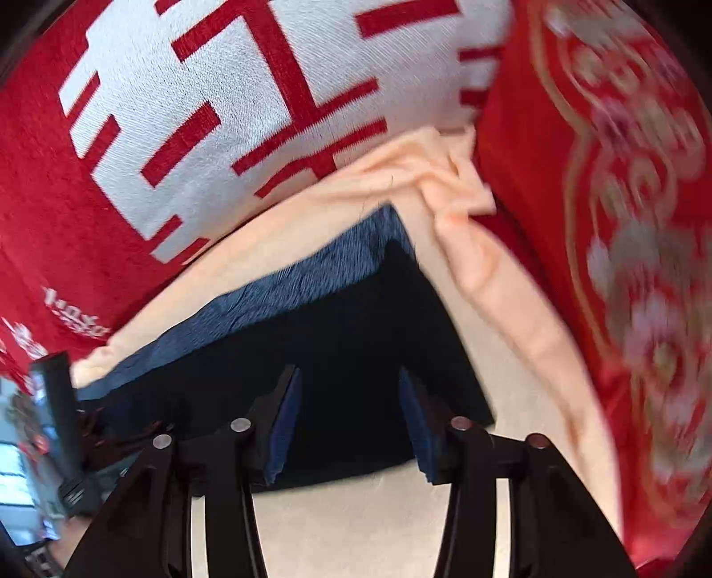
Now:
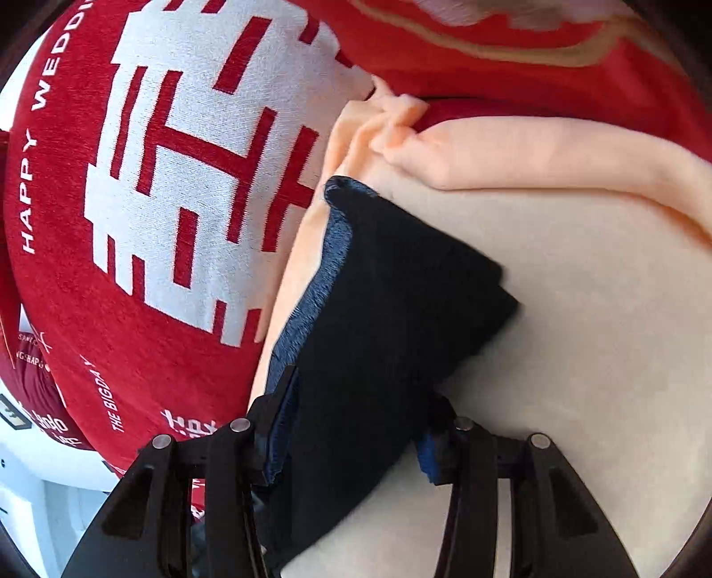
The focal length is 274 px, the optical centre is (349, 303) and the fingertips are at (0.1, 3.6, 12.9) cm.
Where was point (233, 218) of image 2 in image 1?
[255, 152]
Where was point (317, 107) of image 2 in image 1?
[408, 111]
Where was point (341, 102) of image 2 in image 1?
[426, 120]
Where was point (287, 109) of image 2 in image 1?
[388, 94]
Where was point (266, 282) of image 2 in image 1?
[232, 221]
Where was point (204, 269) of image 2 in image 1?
[183, 179]
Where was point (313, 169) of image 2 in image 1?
[351, 153]
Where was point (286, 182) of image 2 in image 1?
[325, 151]
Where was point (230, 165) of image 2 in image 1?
[296, 102]
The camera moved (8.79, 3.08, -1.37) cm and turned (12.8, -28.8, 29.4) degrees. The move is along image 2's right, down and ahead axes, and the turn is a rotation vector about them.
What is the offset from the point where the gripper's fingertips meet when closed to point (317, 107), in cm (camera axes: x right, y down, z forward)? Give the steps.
Same point in image 1: (408, 111)
Lens distortion: large, but it mostly cancels out here
Without the rotation = (408, 111) rotated by (-12.8, 28.8, -29.4) degrees = (455, 130)
Parallax in x = 455 − 317 = 138 px
Pixels from centre = 455 − 349 = 106 px
Depth = (focal length × move right − pixels from centre × move ahead) / parallax = (274 × 8.79 − 106 × (-1.37)) / 138 = (2408.46 − (-145.22)) / 138 = 2553.68 / 138 = 18.5 cm
Right of the camera ≈ -2.7 cm
Down from the camera ≈ -16.4 cm
From the fingertips = (right, down, depth) − fingertips = (-2.7, -16.4, 18.5) − (0.1, 3.6, 12.9) = (-2.8, -20.0, 5.6) cm
Is that point where the fingertips would close? no
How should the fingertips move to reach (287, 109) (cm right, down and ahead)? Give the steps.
Same point in image 1: (388, 94)
Lens distortion: large, but it mostly cancels out here
Without the rotation = (388, 94) rotated by (-12.8, 28.8, -29.4) degrees = (429, 135)
Parallax in x = 429 − 287 = 142 px
Pixels from centre = 429 − 349 = 80 px
Depth = (focal length × move right − pixels from centre × move ahead) / parallax = (274 × 8.79 − 80 × (-1.37)) / 142 = (2408.46 − (-109.6)) / 142 = 2518.06 / 142 = 17.7 cm
Right of the camera ≈ -5.1 cm
Down from the camera ≈ -15.8 cm
From the fingertips = (right, down, depth) − fingertips = (-5.1, -15.8, 17.7) − (0.1, 3.6, 12.9) = (-5.2, -19.4, 4.8) cm
Is that point where the fingertips would close? no
